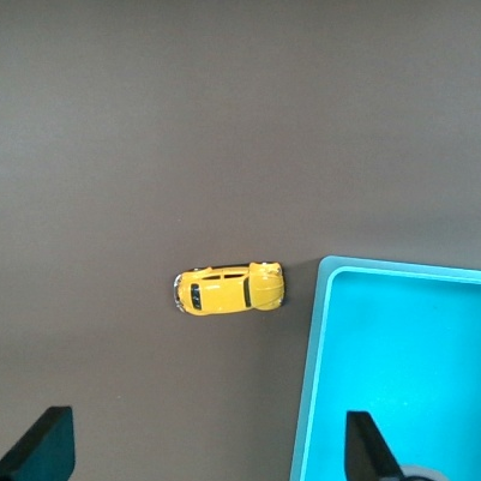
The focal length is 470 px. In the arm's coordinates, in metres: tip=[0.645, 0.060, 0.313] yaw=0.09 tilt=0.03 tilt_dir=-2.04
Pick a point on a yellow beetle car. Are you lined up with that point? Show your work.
Yellow beetle car: pixel (229, 288)
Going straight down, the gripper lands at: (235, 268)
Offset right in the picture ≈ -0.005 m
Offset up in the picture ≈ -0.017 m
Picture right, in the arm's axes = (cos(yaw), sin(yaw)) = (cos(0.09), sin(0.09)) = (0.996, 0.090)
Picture up, in the arm's axes = (-sin(yaw), cos(yaw)) = (-0.090, 0.996)
Move = offset right × picture right + offset up × picture up = -0.005 × (0.996, 0.090) + (-0.017) × (-0.090, 0.996) = (-0.003, -0.017) m
Goal = tip + move = (0.645, 0.060) + (-0.003, -0.017) = (0.642, 0.043) m
Distance to move = √((-0.003)² + (-0.017)²) = 0.017 m
Lined up (within 0.02 m)? 0.017 < 0.02, so yes
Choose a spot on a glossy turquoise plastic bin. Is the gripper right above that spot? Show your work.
Glossy turquoise plastic bin: pixel (474, 366)
Going straight down, the gripper lands at: (235, 268)
Offset right in the picture ≈ 0.253 m
Offset up in the picture ≈ -0.112 m
Picture right, in the arm's axes = (cos(yaw), sin(yaw)) = (cos(0.09), sin(0.09)) = (0.996, 0.090)
Picture up, in the arm's axes = (-sin(yaw), cos(yaw)) = (-0.090, 0.996)
Move = offset right × picture right + offset up × picture up = 0.253 × (0.996, 0.090) + (-0.112) × (-0.090, 0.996) = (0.262, -0.089) m
Goal = tip + move = (0.645, 0.060) + (0.262, -0.089) = (0.907, -0.029) m
Distance to move = √(0.262² + (-0.089)²) = 0.277 m
Lined up (within 0.02 m)? 0.277 ≥ 0.02, so no
